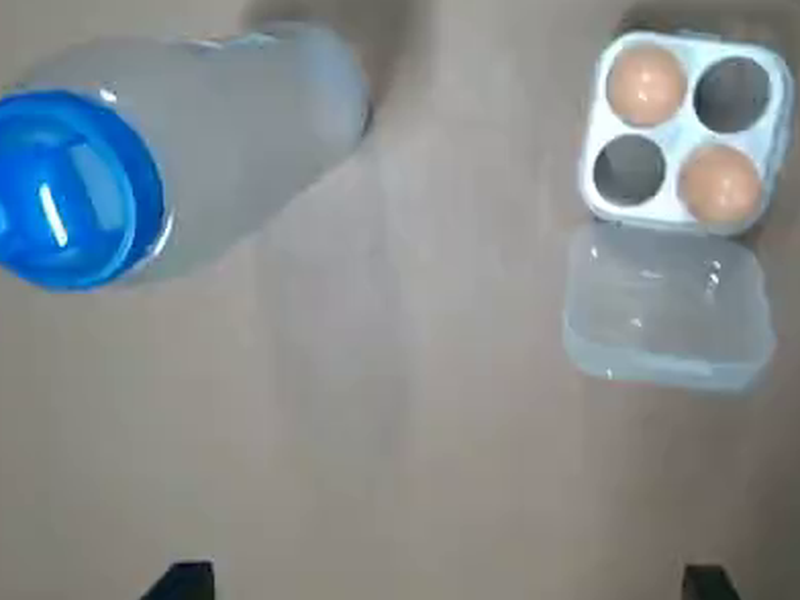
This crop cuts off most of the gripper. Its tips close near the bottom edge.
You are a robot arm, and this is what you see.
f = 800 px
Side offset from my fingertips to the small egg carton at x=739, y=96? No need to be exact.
13 cm to the right
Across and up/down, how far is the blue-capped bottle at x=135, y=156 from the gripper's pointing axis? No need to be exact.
11 cm to the left and 9 cm up
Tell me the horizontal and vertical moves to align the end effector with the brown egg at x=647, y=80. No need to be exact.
8 cm to the right and 14 cm up
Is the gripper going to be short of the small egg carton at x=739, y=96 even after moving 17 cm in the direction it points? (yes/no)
Yes
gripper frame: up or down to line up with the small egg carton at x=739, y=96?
Up
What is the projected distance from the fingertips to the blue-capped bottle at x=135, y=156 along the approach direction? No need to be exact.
10 cm
